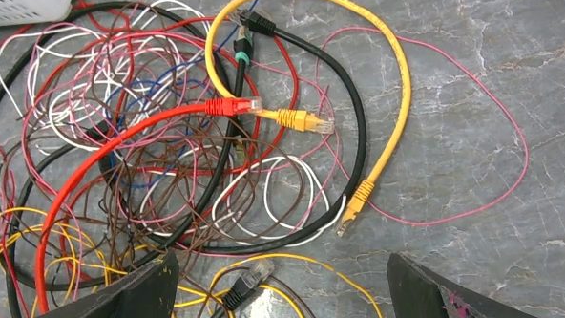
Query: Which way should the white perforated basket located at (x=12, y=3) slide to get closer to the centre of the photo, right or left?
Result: Right
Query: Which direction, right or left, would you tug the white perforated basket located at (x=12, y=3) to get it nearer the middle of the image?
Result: Right
